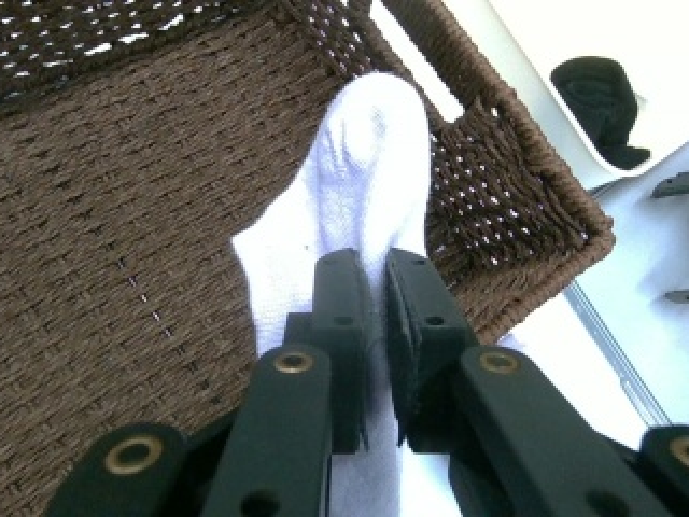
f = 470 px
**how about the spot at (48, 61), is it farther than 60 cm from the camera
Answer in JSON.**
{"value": false}

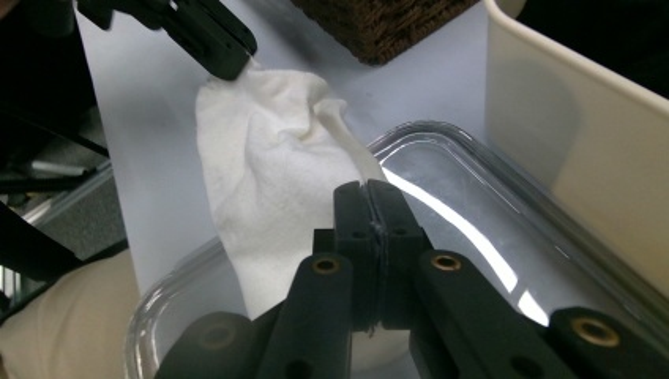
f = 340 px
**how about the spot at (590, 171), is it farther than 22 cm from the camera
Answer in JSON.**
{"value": false}

